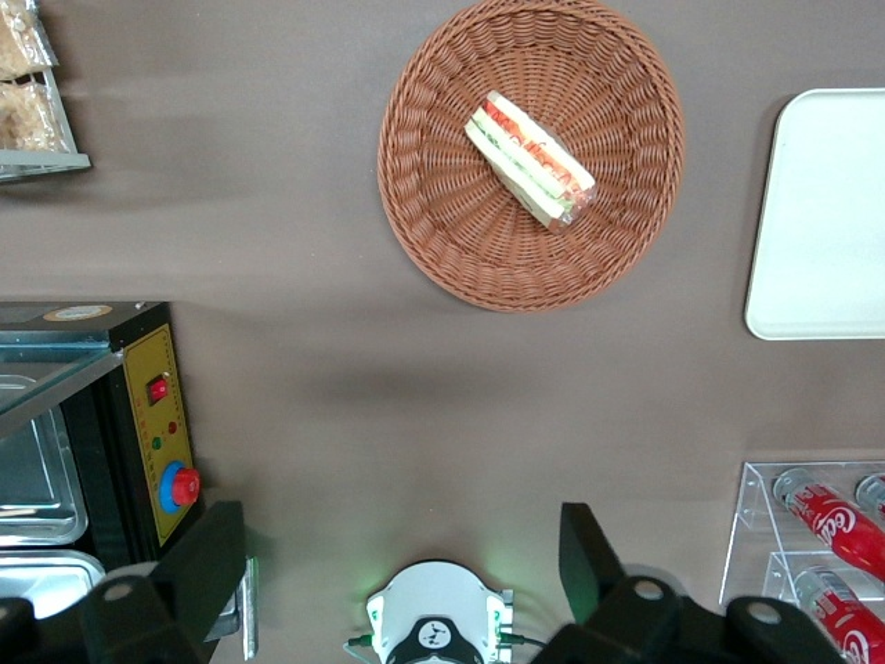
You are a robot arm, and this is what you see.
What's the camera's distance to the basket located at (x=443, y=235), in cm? Estimated at 57.4 centimeters.
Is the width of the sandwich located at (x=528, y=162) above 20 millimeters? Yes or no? Yes
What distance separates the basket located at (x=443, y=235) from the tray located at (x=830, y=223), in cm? Approximately 42.5 centimeters.
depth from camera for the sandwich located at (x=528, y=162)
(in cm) 47.5 centimeters or so.
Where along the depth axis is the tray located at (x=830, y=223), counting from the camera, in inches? Maybe 23.0 inches.
